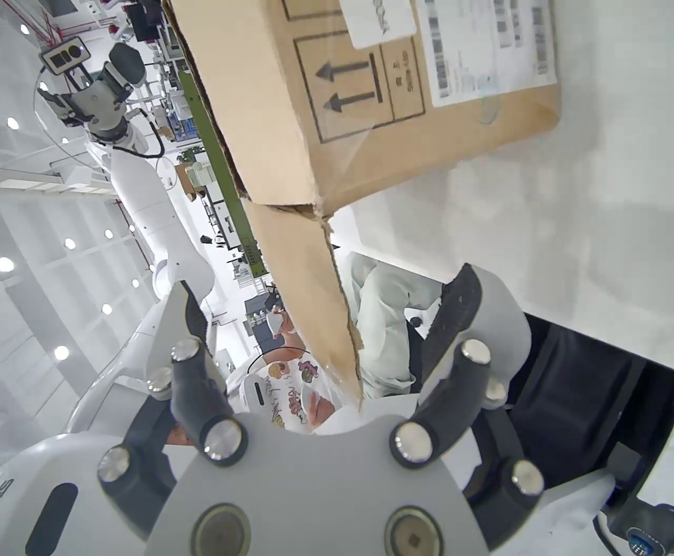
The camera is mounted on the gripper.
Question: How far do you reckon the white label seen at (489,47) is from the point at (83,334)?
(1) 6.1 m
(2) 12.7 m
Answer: 1

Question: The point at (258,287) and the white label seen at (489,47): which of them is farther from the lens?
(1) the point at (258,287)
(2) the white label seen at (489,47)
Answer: 1

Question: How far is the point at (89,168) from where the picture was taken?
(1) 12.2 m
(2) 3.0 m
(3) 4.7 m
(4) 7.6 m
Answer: 3

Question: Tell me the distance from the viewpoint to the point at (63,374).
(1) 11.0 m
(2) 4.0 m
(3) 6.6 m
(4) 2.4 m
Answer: 2

